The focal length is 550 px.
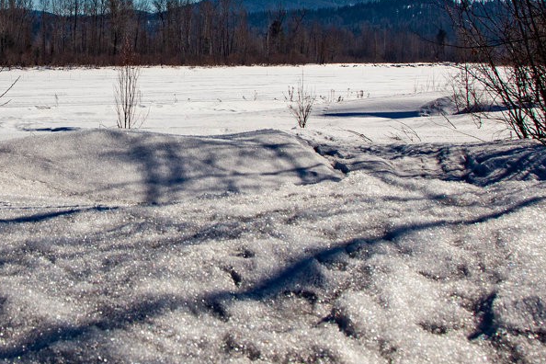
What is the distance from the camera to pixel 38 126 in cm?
725

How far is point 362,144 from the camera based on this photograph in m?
4.73

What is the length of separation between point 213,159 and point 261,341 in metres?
2.48

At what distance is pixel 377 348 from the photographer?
131 centimetres

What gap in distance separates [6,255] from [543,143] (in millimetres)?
4198

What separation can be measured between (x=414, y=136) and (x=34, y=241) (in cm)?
519

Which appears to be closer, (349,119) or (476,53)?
(476,53)

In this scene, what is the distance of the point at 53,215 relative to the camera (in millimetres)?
2004

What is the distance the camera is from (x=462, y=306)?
5.02ft

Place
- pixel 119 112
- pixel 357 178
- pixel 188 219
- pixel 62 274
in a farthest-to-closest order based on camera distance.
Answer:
1. pixel 119 112
2. pixel 357 178
3. pixel 188 219
4. pixel 62 274

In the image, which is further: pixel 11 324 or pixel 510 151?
pixel 510 151

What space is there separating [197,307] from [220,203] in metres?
1.03

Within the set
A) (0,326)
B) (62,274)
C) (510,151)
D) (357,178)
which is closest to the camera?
(0,326)

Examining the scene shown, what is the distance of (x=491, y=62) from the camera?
202 inches

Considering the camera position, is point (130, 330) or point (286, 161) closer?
point (130, 330)

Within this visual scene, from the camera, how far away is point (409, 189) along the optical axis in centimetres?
294

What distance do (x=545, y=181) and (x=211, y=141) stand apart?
2.06m

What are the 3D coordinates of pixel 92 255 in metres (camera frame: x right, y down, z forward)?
(-0.56, 0.23, 1.65)

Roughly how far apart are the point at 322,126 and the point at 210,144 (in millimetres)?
4415

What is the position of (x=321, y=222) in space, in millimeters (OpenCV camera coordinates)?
(161, 143, 2061)

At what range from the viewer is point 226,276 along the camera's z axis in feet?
5.20

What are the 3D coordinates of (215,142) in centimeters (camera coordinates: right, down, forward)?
(-43, -29, 394)

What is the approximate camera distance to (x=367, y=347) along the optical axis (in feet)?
4.29
